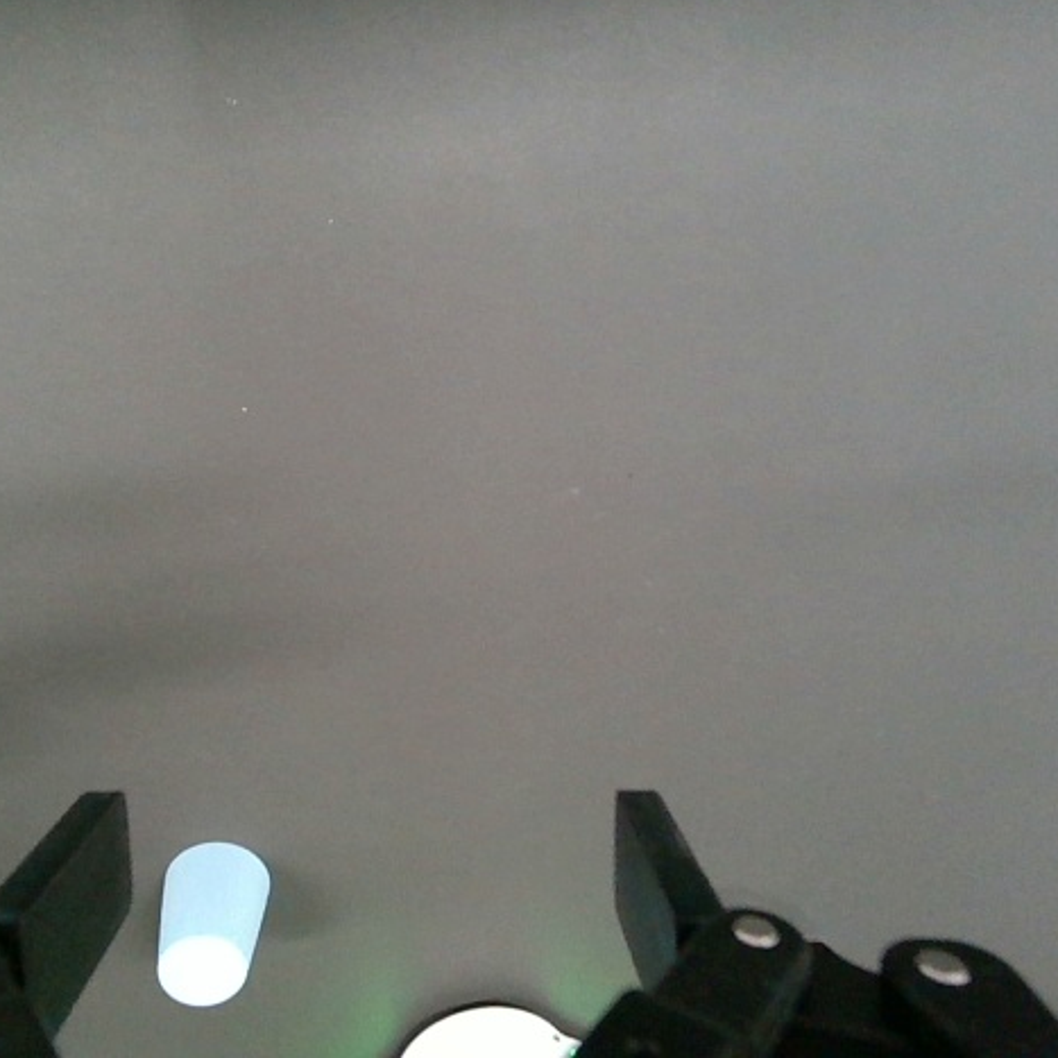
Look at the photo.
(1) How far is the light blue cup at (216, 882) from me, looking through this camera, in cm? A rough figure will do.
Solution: 61 cm.
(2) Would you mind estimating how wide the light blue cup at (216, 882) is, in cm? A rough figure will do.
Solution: 7 cm.
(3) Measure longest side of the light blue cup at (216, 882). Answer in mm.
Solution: 105 mm.
